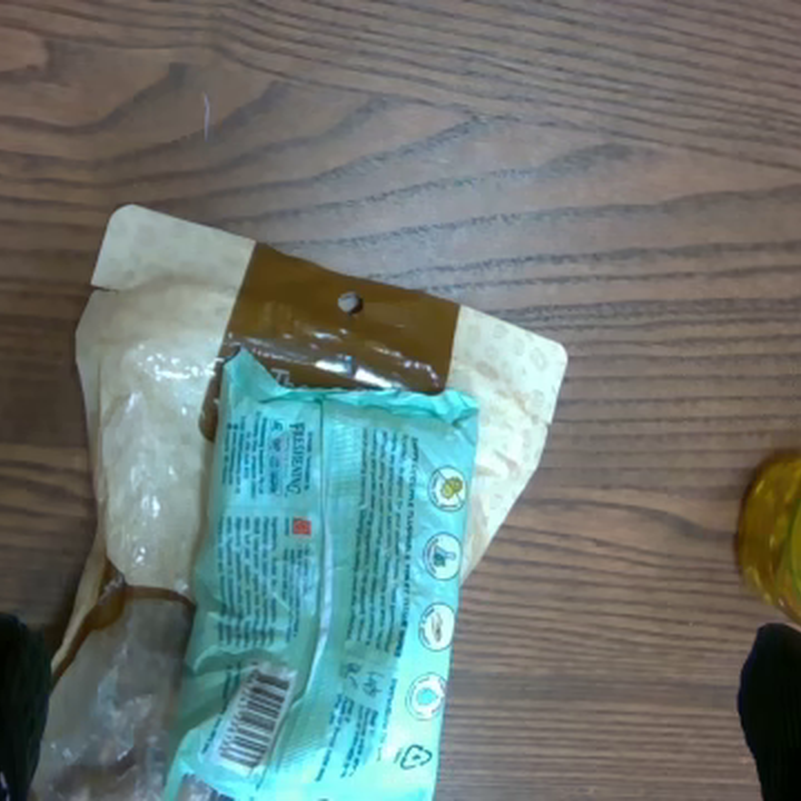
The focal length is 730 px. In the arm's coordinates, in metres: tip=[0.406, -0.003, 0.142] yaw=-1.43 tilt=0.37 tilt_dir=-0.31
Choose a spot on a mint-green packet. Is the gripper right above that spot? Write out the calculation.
Mint-green packet: pixel (341, 475)
Spot straight below the gripper: (315, 478)
Offset right in the picture ≈ 0.007 m
Offset up in the picture ≈ 0.001 m
Picture right, in the arm's axes = (cos(yaw), sin(yaw)) = (cos(-1.43), sin(-1.43)) = (0.140, -0.990)
Picture up, in the arm's axes = (-sin(yaw), cos(yaw)) = (0.990, 0.140)
Move = offset right × picture right + offset up × picture up = 0.007 × (0.140, -0.990) + 0.001 × (0.990, 0.140) = (0.002, -0.007) m
New position = tip + move = (0.406, -0.003) + (0.002, -0.007) = (0.408, -0.010) m
Length of the move = √(0.002² + (-0.007)²) = 0.007 m
Lined up (within 0.02 m)? 0.007 < 0.02, so yes
